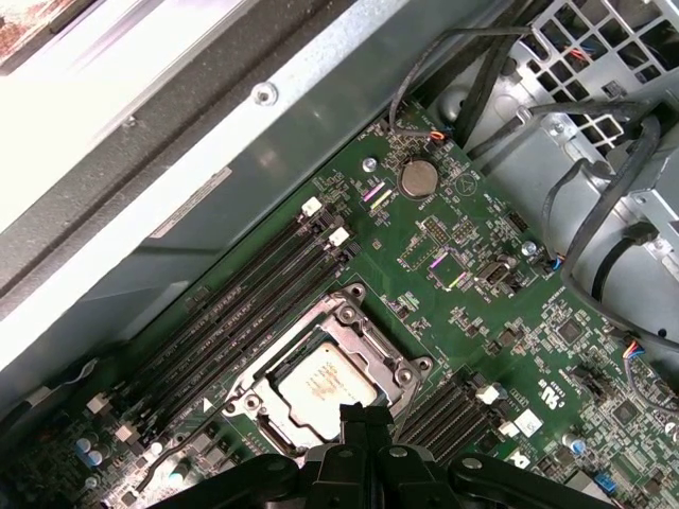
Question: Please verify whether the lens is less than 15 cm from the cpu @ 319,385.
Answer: No.

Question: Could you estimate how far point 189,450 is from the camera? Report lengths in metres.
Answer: Roughly 0.228 m from the viewpoint.

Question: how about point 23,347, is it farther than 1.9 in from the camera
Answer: Yes.

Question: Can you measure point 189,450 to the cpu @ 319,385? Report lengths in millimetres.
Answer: Somewhere around 81 mm.

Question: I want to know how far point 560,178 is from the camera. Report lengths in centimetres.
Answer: Point 560,178 sits about 24.7 cm away.

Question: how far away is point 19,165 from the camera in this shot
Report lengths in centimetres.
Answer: 24.3 cm, roughly.

